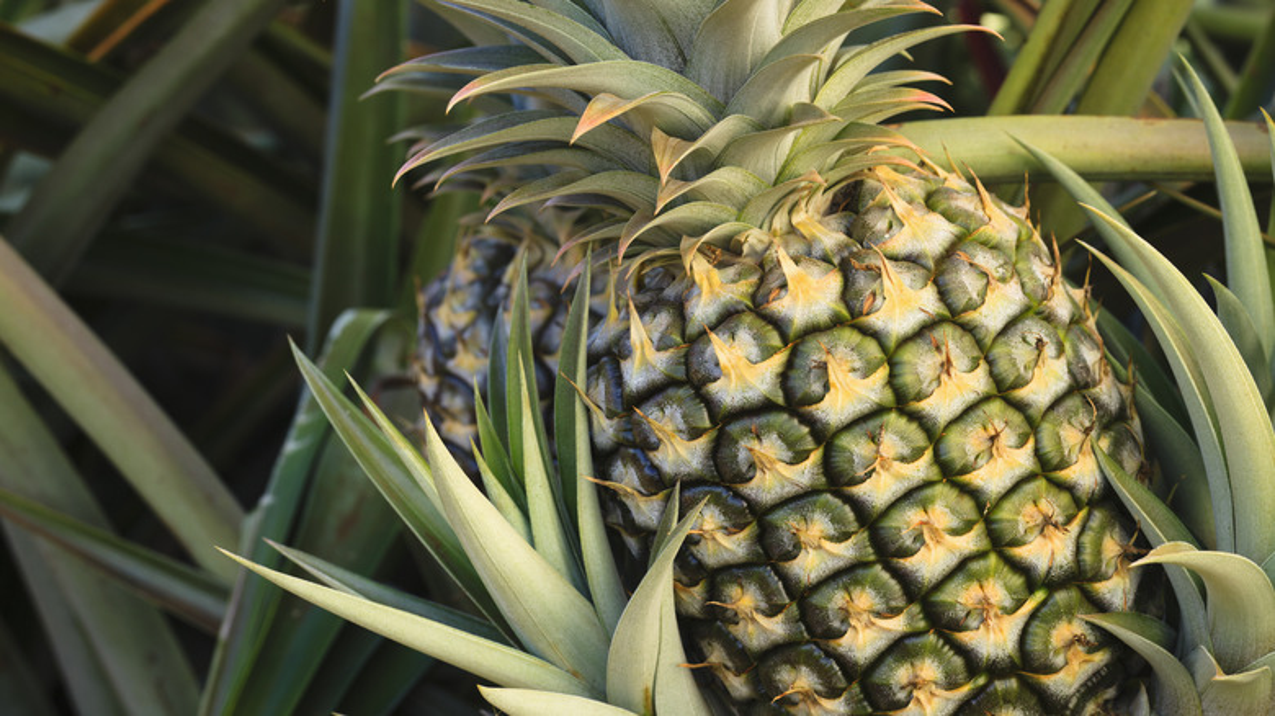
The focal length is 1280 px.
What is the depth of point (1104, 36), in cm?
36.5
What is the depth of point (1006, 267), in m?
0.311
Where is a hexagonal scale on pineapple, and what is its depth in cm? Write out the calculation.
Position in the image: (929, 535)
Endpoints: (885, 561), (978, 505)
Apparent size = sqrt((978 - 885)^2 + (561 - 505)^2) = 109 px
Real size: about 2.5 cm
Depth = focal length * real size / apparent size = 1280 * 2.5 / 109 = 29.4 cm
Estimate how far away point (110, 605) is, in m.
0.431
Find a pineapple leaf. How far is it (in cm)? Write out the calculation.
Position in the image: (430, 638)
Endpoints: (224, 553), (590, 693)
Apparent size = sqrt((590 - 224)^2 + (693 - 553)^2) = 392 px
Real size: about 8.9 cm
Depth = focal length * real size / apparent size = 1280 * 8.9 / 392 = 29.1 cm
